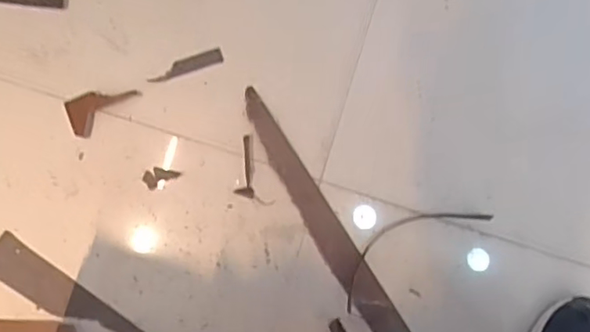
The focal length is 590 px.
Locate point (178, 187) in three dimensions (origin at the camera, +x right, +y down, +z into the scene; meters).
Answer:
(-0.137, 0.025, 0.702)

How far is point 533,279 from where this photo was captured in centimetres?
73.7

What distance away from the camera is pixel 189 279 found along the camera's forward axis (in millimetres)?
699

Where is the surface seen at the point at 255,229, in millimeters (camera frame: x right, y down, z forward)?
(-47, 75, 708)

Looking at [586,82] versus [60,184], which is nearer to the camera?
[60,184]

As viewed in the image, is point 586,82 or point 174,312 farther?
point 586,82

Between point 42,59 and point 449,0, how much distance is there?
1.607ft

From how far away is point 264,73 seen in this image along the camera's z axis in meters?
0.712

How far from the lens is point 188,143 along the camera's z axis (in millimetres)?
701

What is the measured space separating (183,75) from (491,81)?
378 millimetres

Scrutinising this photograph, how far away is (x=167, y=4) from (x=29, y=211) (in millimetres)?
290

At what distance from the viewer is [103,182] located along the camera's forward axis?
0.698 metres

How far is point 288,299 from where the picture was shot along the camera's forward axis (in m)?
0.709

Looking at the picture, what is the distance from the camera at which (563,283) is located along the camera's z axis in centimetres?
74.6

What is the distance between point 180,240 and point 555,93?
0.510 m

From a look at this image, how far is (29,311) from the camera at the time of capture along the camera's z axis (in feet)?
2.237

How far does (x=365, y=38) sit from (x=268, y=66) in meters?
0.123

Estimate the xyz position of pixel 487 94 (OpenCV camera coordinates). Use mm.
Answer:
(239, -89, 738)

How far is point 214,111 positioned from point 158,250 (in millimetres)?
176

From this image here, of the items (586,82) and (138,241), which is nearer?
(138,241)

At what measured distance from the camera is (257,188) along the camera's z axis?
2.319 ft
